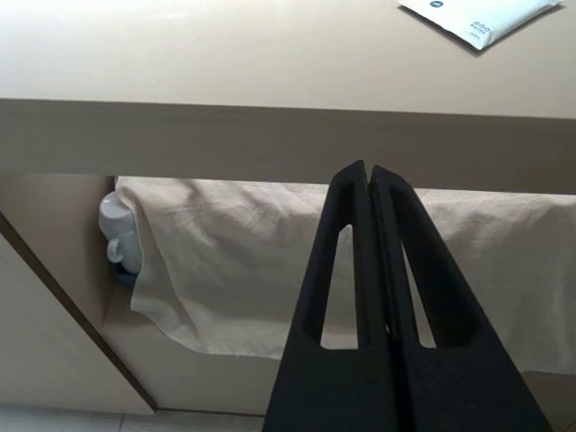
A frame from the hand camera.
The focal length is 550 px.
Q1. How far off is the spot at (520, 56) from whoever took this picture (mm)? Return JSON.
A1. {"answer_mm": 456}

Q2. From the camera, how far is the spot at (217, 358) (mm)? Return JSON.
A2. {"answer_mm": 891}

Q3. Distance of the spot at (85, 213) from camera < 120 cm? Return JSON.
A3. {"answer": true}

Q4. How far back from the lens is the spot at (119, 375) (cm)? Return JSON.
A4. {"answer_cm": 97.2}

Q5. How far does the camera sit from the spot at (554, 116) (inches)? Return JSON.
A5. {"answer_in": 16.2}

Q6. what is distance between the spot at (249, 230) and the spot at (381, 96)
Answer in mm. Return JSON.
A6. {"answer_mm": 401}

